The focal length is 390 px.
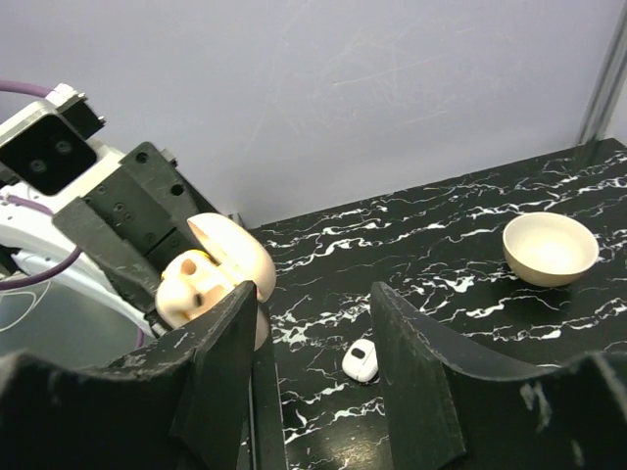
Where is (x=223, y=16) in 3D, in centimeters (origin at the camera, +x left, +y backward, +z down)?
(13.1, -53.1, -31.1)

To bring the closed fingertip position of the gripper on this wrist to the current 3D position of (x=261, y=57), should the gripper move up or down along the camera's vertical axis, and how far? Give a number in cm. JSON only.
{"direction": "up", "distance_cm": 29.3}

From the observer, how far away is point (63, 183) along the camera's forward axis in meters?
0.24

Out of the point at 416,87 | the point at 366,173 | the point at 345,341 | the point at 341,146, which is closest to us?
the point at 345,341

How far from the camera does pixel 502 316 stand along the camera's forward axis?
520mm

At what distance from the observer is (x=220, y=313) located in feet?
0.35

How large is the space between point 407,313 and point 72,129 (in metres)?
0.23

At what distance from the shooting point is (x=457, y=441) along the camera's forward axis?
0.198 feet

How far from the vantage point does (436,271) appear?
591 millimetres

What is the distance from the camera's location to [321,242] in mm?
677

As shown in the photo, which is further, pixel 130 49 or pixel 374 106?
pixel 374 106

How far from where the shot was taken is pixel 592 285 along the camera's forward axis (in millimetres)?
529

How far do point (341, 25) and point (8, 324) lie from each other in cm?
75.0

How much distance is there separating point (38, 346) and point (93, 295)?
261 mm

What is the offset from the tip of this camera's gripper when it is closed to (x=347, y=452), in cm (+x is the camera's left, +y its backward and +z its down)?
(-3.6, -29.0, 22.7)

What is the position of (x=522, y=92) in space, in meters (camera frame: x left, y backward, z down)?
(-0.366, -0.678, -0.262)

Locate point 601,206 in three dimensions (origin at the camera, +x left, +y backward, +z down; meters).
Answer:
(-0.466, -0.623, -0.054)

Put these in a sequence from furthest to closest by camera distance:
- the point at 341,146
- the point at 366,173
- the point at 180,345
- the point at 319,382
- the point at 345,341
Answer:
1. the point at 366,173
2. the point at 341,146
3. the point at 345,341
4. the point at 319,382
5. the point at 180,345

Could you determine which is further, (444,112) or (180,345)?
(444,112)

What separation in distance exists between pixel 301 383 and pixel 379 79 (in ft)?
1.58

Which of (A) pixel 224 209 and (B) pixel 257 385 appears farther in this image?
(A) pixel 224 209

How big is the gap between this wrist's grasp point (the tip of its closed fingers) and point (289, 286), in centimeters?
47.7

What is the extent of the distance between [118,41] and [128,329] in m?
0.43

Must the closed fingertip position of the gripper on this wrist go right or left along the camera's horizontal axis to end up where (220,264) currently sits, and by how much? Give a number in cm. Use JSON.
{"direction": "left", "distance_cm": 3.7}

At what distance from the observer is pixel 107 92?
579mm

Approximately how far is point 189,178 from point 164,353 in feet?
2.19

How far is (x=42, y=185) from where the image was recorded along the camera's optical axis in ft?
0.76
